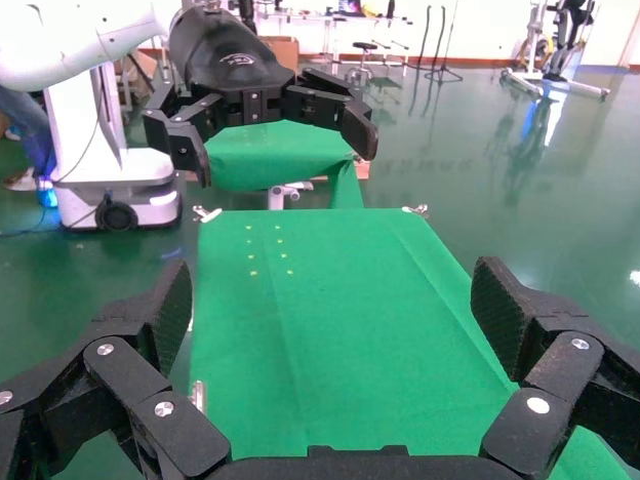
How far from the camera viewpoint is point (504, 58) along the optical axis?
5.204 m

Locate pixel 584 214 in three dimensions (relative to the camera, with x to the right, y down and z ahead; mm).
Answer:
(1405, -133, 2417)

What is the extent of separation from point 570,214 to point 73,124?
2.466 m

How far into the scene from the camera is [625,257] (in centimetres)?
208.6

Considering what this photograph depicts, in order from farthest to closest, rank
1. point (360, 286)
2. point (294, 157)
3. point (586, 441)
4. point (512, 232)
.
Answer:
point (512, 232) → point (294, 157) → point (360, 286) → point (586, 441)

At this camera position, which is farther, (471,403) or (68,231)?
(68,231)

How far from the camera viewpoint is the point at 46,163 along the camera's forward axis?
2364 millimetres

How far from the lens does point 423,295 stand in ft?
2.923

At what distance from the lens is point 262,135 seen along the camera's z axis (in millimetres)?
1649

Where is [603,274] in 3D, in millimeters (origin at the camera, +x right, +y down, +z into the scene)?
(1239, 151, 1984)

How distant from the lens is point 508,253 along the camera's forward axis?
2.102 meters

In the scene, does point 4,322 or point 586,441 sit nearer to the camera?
point 586,441

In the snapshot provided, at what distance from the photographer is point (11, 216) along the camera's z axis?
2.109 m

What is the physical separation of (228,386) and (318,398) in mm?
138

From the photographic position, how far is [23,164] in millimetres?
2628

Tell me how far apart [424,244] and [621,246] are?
1.625 m

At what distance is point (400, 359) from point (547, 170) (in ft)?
8.415

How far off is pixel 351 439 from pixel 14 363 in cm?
129.0

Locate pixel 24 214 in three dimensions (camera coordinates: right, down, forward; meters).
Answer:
(-1.454, -0.123, 2.136)

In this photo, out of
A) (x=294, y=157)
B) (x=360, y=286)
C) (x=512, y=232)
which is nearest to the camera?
(x=360, y=286)

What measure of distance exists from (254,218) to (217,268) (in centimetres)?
22.7

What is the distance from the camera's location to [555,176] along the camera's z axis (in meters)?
2.793

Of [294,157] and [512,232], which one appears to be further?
[512,232]
